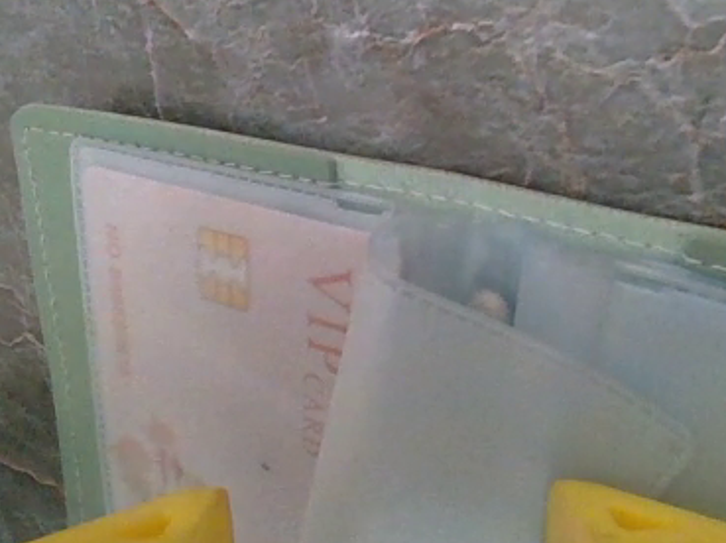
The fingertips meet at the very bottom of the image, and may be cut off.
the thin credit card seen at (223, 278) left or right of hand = Left
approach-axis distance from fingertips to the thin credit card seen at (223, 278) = 2.7 centimetres
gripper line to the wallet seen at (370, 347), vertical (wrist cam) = 1.2 centimetres up
